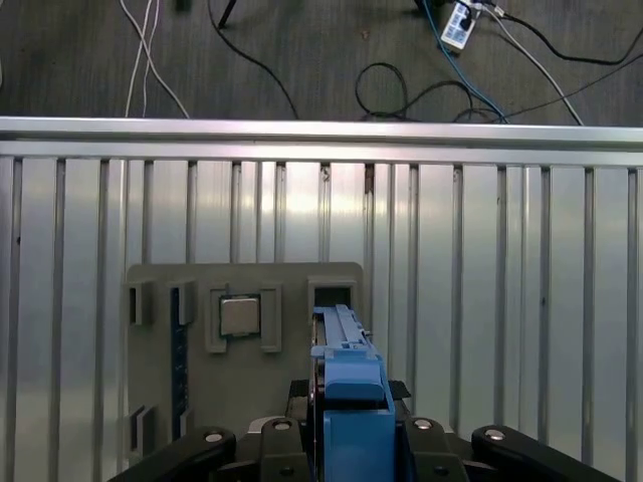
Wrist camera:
> How much distance separates the camera from the disk located at (350, 387)? Use centimetres. Answer in a sentence.
Relative to the camera, the disk located at (350, 387) sits at a depth of 12.4cm.
> The surface at (256, 365) and the surface at (75, 88): which one is nearer to the camera? Answer in a sentence.
Weighing the surface at (256, 365) against the surface at (75, 88) for camera distance, the nearer is the surface at (256, 365).
> How far is the grey holder located at (241, 392) from where the picture was taken? Use centimetres. Answer in a sentence.
The distance from the camera to the grey holder located at (241, 392) is 34.6cm.
> Guess how far the surface at (72, 168) is from the lens. Use centimetres. Answer in a sentence.
The photo places the surface at (72, 168) at a depth of 35.9cm.
> Can you tell how far the surface at (46, 126) is from the camera? Use centimetres. Answer in a sentence.
In this image, the depth of the surface at (46, 126) is roughly 35.7cm.
